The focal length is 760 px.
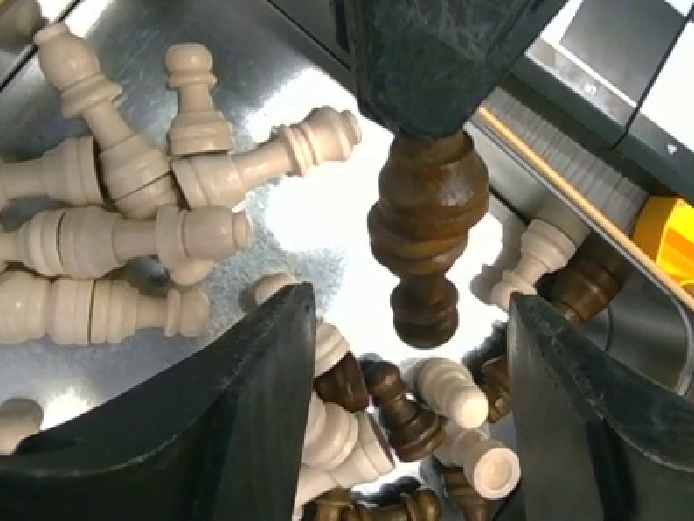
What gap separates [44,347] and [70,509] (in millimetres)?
162

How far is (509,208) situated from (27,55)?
0.136 metres

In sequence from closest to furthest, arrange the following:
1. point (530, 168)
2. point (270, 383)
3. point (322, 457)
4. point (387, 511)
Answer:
point (270, 383), point (530, 168), point (322, 457), point (387, 511)

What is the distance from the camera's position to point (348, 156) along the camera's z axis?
0.199 m

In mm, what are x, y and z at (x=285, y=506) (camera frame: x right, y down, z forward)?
(-9, 38, 122)

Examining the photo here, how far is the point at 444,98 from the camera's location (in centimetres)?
8.8

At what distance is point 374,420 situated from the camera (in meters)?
0.208

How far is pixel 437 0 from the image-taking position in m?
0.080

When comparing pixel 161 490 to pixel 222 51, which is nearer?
pixel 161 490

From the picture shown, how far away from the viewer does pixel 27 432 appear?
0.193 metres

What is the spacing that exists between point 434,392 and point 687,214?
97 millimetres

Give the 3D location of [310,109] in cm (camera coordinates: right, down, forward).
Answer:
(-1.0, -4.2, 20.8)

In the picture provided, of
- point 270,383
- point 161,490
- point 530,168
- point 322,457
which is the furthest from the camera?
point 322,457

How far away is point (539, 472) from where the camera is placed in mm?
106

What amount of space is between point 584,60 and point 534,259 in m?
0.060

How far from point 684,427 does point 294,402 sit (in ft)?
0.217

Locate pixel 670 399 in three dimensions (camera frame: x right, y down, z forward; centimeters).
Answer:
(3.9, 1.7, 8.9)

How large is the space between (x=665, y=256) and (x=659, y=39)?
67 mm

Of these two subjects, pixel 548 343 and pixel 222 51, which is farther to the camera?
pixel 222 51

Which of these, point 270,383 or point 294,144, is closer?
point 270,383

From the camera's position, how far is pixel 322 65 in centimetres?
20.7

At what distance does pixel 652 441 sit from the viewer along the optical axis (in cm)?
7.5

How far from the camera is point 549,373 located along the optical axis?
0.099 meters
